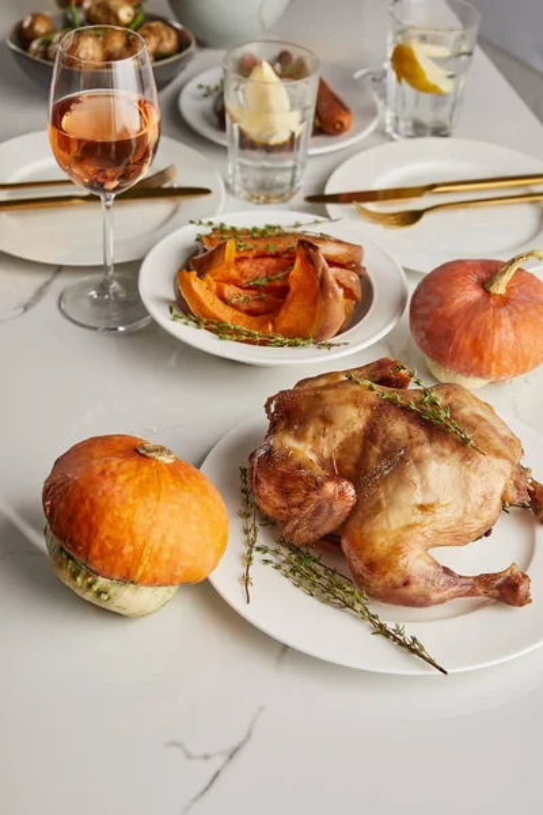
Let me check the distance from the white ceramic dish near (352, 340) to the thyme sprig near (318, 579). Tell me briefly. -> From the white ceramic dish near (352, 340) to the thyme sprig near (318, 579) it is 22.0 centimetres.
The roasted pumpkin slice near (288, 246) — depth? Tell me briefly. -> The distance from the camera to the roasted pumpkin slice near (288, 246) is 112.7 centimetres.
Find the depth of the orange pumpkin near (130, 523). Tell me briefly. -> Measured from the camera, the orange pumpkin near (130, 523) is 86.5 centimetres away.
